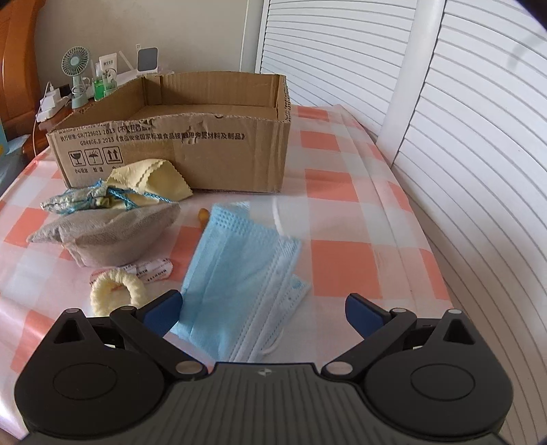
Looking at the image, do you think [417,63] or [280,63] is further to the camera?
[280,63]

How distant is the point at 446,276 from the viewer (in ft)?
1.021

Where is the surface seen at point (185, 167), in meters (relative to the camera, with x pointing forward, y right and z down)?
(0.218, -0.074, -0.061)

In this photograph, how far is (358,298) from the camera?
12.0 centimetres

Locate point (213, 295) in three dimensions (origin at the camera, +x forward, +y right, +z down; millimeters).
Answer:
(136, -29, 34)

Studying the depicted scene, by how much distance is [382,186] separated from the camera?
28.5 centimetres

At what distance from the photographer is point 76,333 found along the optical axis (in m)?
0.069

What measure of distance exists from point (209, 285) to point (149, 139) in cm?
14.3

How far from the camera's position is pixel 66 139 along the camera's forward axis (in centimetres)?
18.2

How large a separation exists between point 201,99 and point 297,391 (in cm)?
45.1

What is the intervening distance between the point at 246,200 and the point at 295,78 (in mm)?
608

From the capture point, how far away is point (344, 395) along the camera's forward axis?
0.047m

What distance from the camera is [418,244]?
0.729 feet

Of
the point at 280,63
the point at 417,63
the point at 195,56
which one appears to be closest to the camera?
the point at 417,63

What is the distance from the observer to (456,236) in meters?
0.287

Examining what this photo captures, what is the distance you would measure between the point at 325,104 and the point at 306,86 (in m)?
0.111

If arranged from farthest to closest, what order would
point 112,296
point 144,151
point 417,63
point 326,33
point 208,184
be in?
point 326,33 → point 417,63 → point 208,184 → point 144,151 → point 112,296

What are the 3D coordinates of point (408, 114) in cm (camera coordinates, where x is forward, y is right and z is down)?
(31.5, 21.7, -18.4)

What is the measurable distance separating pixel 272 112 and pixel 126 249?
32.8 cm

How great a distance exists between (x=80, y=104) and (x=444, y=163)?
0.945 metres

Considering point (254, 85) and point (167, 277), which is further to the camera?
point (254, 85)

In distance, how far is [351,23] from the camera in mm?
384
